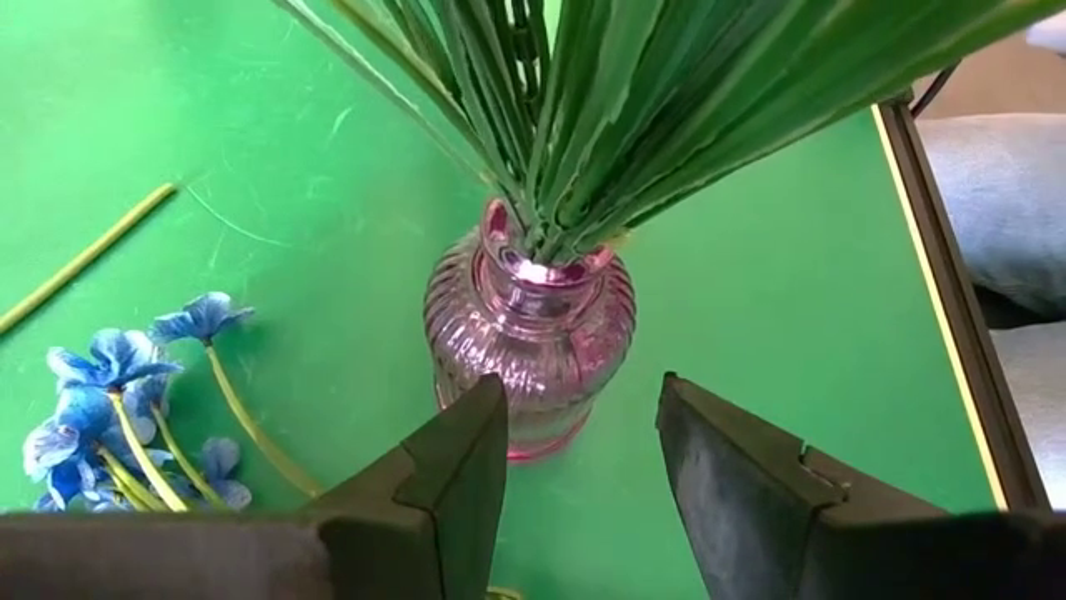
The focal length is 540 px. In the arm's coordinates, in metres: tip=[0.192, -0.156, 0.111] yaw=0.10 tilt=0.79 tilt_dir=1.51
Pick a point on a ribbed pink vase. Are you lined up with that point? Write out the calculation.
Ribbed pink vase: pixel (532, 339)
Spot straight below the gripper: (519, 473)
Offset right in the picture ~ -0.008 m (measured in the arm's xy plane; from this camera angle, the point appears right of the landing spot)
Offset up in the picture ~ 0.020 m
Picture right, in the arm's axes = (cos(yaw), sin(yaw)) = (cos(0.10), sin(0.10)) = (0.995, 0.100)
Picture up, in the arm's axes = (-sin(yaw), cos(yaw)) = (-0.100, 0.995)
Move = offset right * picture right + offset up * picture up = -0.008 * (0.995, 0.100) + 0.020 * (-0.100, 0.995) = (-0.010, 0.019) m
New position = tip + move = (0.192, -0.156) + (-0.010, 0.019) = (0.182, -0.137) m
Distance to move = sqrt((-0.010)**2 + 0.019**2) = 0.021 m
Lined up (within 0.02 m)? 0.021 >= 0.02, so no
